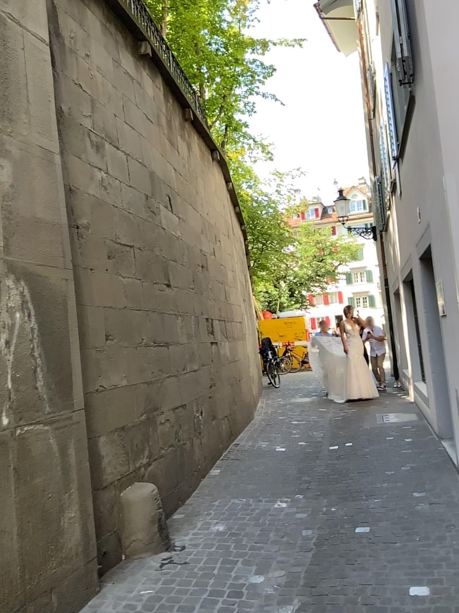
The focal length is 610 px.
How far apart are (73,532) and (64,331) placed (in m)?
1.19

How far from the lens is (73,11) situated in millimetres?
4897

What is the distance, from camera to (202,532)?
477cm

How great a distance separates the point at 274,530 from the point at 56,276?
2.49m

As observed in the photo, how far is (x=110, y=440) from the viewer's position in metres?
4.47

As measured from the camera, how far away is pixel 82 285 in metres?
4.27

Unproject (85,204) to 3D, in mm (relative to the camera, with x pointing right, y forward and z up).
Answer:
(-1062, 4513, 750)

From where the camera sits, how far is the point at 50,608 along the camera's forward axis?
3399 millimetres

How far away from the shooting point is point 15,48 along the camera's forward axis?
3.66 metres

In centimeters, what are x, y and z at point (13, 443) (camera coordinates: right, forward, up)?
(-111, 322, -70)

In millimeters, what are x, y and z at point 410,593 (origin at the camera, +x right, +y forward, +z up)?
(994, 3431, -1573)

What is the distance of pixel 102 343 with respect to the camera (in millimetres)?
4479

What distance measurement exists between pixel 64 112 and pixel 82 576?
3.08m

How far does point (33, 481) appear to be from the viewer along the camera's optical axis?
335 centimetres

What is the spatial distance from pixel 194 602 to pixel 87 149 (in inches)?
128

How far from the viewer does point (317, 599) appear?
3534mm
